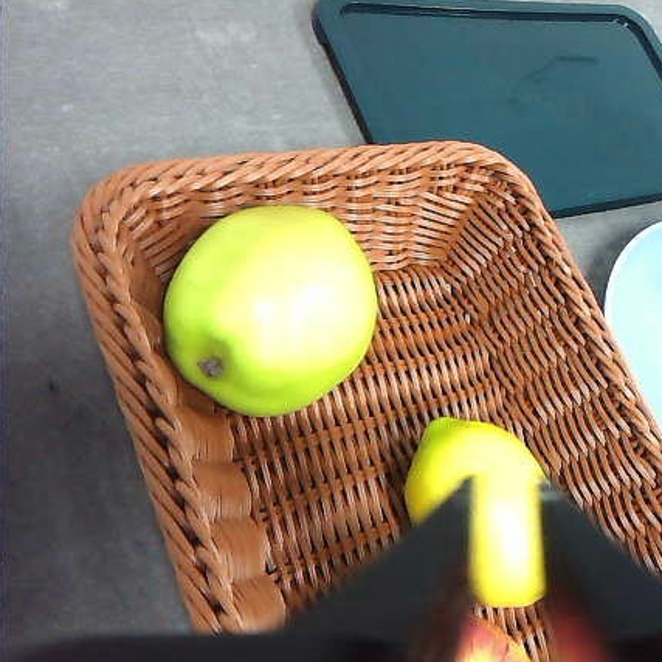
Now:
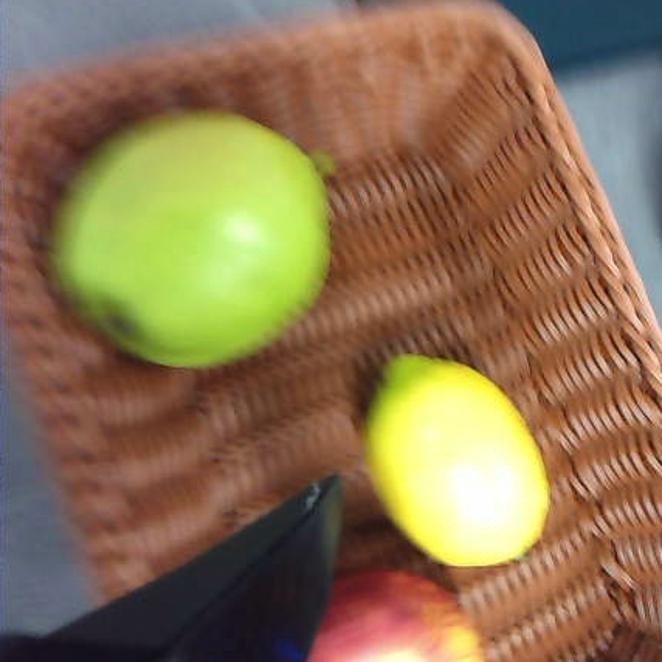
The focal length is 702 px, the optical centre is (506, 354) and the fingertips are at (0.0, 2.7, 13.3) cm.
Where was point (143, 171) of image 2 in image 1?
[243, 234]
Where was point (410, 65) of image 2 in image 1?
[430, 190]
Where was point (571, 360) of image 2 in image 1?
[568, 433]
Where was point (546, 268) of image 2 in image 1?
[543, 356]
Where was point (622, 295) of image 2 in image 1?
[614, 369]
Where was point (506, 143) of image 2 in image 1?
[505, 256]
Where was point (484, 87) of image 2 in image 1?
[487, 212]
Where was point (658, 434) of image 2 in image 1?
[652, 490]
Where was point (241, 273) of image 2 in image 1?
[320, 328]
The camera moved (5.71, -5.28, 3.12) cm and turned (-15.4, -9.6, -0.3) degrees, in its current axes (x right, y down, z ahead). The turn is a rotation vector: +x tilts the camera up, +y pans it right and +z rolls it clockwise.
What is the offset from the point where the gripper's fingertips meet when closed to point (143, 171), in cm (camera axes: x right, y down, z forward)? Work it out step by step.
Same point in image 1: (243, 234)
Lens distortion: small
Without the rotation = (243, 234) rotated by (15.4, 9.6, 0.3) degrees = (356, 35)
Parallax in x = 356 - 143 = 213 px
Pixels from centre = 356 - 506 = -150 px
Depth = (focal length * move right - pixels from centre * move ahead) / parallax = (702 * 5.71 - (-150) * 3.12) / 213 = (4008.42 - (-468)) / 213 = 4476.42 / 213 = 21.0 cm
Right of the camera = (x - centre x) * depth / focal length = (143 - 506) * 21.0 / 702 = -10.9 cm
Down from the camera = (y - centre y) * depth / focal length = (171 - 354) * 21.0 / 702 = -5.5 cm
From the fingertips = (right, down, depth) - fingertips = (-10.9, -5.5, 21.0) - (0.0, 2.7, 13.3) = (-10.9, -8.2, 7.7) cm
Would the fingertips close on that exact spot? no
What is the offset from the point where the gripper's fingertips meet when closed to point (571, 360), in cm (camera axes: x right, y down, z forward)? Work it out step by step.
Same point in image 1: (568, 433)
Lens distortion: small
Without the rotation = (568, 433) rotated by (15.4, 9.6, 0.3) degrees = (691, 243)
Parallax in x = 691 - 571 = 120 px
Pixels from centre = 691 - 506 = 185 px
Depth = (focal length * move right - pixels from centre * move ahead) / parallax = (702 * 5.71 - 185 * 3.12) / 120 = (4008.42 - 577.2) / 120 = 3431.22 / 120 = 28.6 cm
Right of the camera = (x - centre x) * depth / focal length = (571 - 506) * 28.6 / 702 = 2.6 cm
Down from the camera = (y - centre y) * depth / focal length = (360 - 354) * 28.6 / 702 = 0.2 cm
From the fingertips = (right, down, depth) - fingertips = (2.6, 0.2, 28.6) - (0.0, 2.7, 13.3) = (2.6, -2.5, 15.3) cm
Would the fingertips close on that exact spot? no
